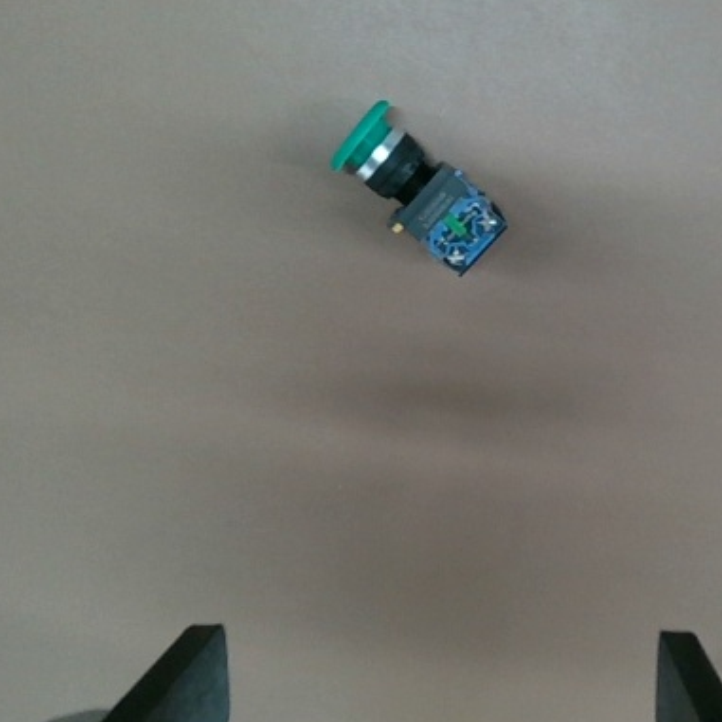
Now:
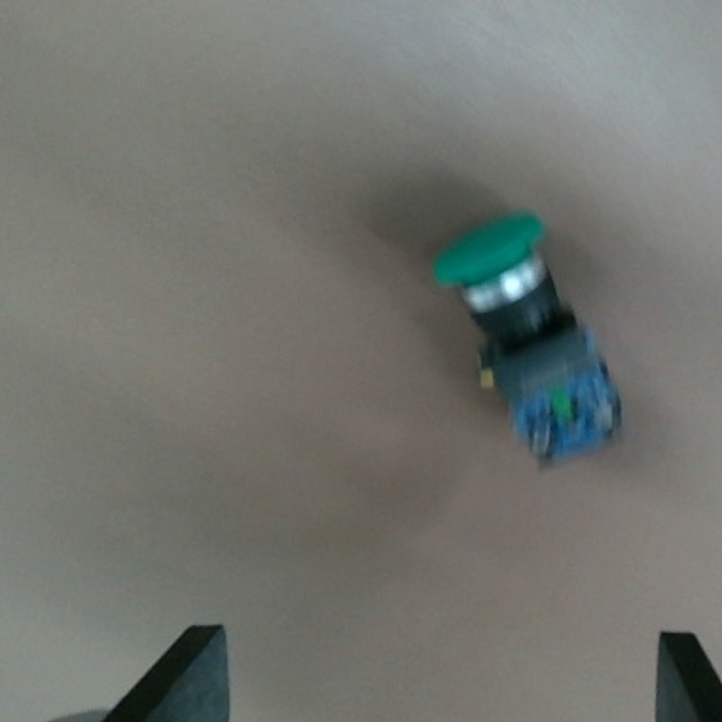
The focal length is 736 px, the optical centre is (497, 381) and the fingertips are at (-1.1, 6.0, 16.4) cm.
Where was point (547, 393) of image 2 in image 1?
[443, 222]
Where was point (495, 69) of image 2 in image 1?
[320, 13]
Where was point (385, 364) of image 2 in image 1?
[332, 255]
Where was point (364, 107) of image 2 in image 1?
[243, 78]
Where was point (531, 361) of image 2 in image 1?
[421, 203]
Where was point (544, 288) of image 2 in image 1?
[406, 145]
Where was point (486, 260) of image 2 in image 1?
[356, 141]
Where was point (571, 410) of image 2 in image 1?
[465, 227]
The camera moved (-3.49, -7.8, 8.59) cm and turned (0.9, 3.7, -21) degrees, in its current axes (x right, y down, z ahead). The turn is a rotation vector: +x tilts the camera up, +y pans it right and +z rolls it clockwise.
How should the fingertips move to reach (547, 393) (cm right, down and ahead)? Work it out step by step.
Match in image 1: (443, 222)
Lens distortion: small
Corrected for the turn = (443, 222) rotated by (-0.9, -3.7, 21) degrees = (455, 216)
Shift in y = 216 - 393 = -177 px
Pixels from centre = 216 - 381 = -165 px
Depth = (focal length * move down - pixels from centre * move ahead) / shift = (736 * (-7.8) - (-165) * 8.59) / (-177) = (-5740.8 - (-1417.35)) / (-177) = -4323.45 / (-177) = 24.4 cm
Right of the camera = (x - centre x) * depth / focal length = (547 - 497) * 24.4 / 736 = 1.7 cm
Down from the camera = (y - centre y) * depth / focal length = (393 - 381) * 24.4 / 736 = 0.4 cm
From the fingertips = (right, down, depth) - fingertips = (1.7, 0.4, 24.4) - (-1.1, 6.0, 16.4) = (2.8, -5.6, 8.0) cm
Between the fingers? no
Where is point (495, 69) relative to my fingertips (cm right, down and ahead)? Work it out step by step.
Match in image 1: (320, 13)
Lens distortion: small
Corrected for the turn = (320, 13) rotated by (-0.9, -3.7, 21) degrees = (415, -25)
Shift in y = -25 - 69 = -94 px
Pixels from centre = -25 - 381 = -406 px
Depth = (focal length * move down - pixels from centre * move ahead) / shift = (736 * (-7.8) - (-406) * 8.59) / (-94) = (-5740.8 - (-3487.54)) / (-94) = -2253.26 / (-94) = 24.0 cm
Right of the camera = (x - centre x) * depth / focal length = (495 - 497) * 24.0 / 736 = -0.1 cm
Down from the camera = (y - centre y) * depth / focal length = (69 - 381) * 24.0 / 736 = -10.2 cm
From the fingertips = (right, down, depth) - fingertips = (-0.1, -10.2, 24.0) - (-1.1, 6.0, 16.4) = (1.0, -16.2, 7.6) cm
Between the fingers? no
